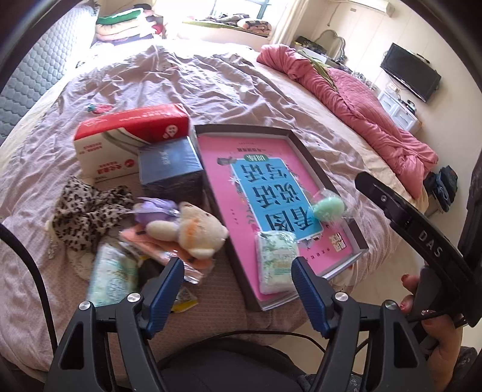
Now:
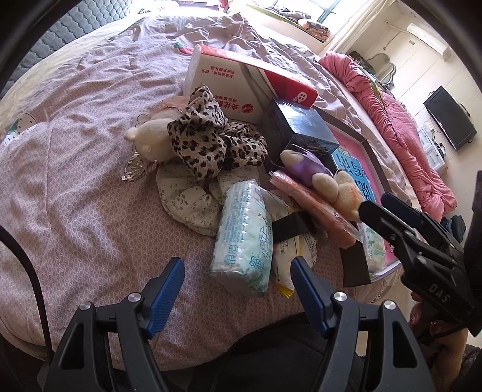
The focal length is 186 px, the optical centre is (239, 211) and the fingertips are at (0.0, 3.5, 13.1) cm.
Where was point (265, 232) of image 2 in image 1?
[114, 283]
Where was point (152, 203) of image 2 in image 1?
[70, 269]
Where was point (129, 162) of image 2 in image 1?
[50, 246]
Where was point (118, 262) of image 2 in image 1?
[60, 308]
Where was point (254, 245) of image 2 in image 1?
[101, 294]
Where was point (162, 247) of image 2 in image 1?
[78, 296]
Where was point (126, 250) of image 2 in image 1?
[61, 301]
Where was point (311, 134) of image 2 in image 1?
[162, 177]
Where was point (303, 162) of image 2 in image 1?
[138, 216]
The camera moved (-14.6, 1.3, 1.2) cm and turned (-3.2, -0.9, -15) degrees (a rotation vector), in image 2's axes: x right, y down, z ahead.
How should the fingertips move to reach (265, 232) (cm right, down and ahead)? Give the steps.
Same point in image 1: (114, 283)
Lens distortion: too large to triangulate
Depth by eye ≈ 12.8 cm
Right of the camera = (x - centre x) · depth / focal length = (265 - 239) · 12.8 / 186 = 1.8 cm
Down from the camera = (y - centre y) · depth / focal length = (232 - 211) · 12.8 / 186 = 1.4 cm
From the fingertips = (right, down, depth) - fingertips = (1.8, 1.4, 12.8) - (0.0, 3.5, 13.1) = (1.8, -2.1, -0.3) cm
Is that point where the fingertips would close? no
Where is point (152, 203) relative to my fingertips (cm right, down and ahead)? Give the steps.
Same point in image 1: (70, 269)
Lens distortion: too large to triangulate
Depth by eye ≈ 13.9 cm
Right of the camera ≈ -7.1 cm
Down from the camera ≈ -0.6 cm
From the fingertips = (right, down, depth) - fingertips = (-7.1, -0.6, 13.9) - (0.0, 3.5, 13.1) = (-7.1, -4.1, 0.8) cm
Is that point where the fingertips would close? no
